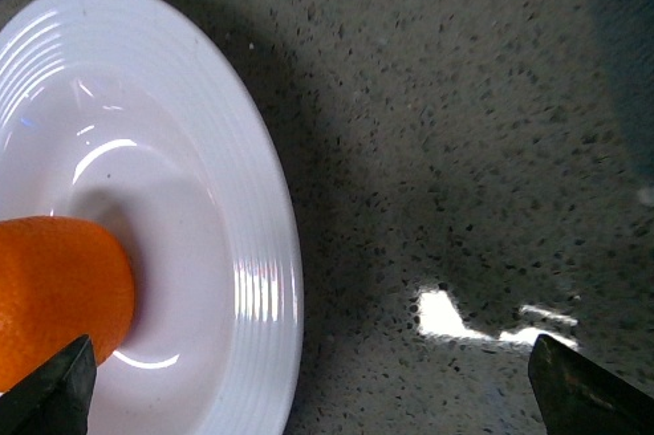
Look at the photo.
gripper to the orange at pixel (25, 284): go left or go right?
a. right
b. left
b
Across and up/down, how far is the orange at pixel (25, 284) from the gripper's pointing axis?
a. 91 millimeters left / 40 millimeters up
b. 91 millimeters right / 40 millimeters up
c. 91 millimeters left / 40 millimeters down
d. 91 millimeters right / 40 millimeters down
c
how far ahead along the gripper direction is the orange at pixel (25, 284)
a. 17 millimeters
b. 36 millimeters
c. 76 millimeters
c
